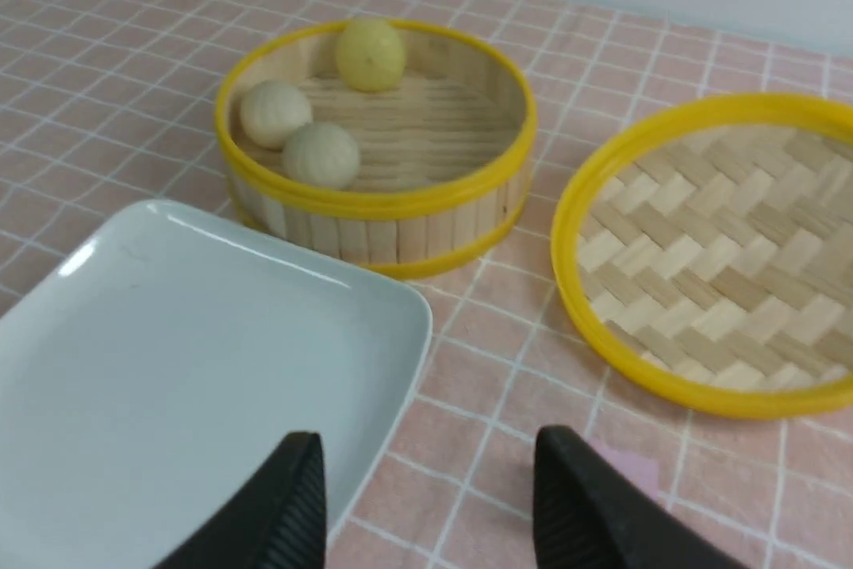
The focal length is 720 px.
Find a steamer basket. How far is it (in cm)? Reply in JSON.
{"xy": [427, 210], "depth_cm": 43.6}
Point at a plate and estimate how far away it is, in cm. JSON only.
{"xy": [201, 340], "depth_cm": 43.6}
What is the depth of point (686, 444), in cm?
38.8
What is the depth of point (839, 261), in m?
0.42
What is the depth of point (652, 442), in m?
0.39
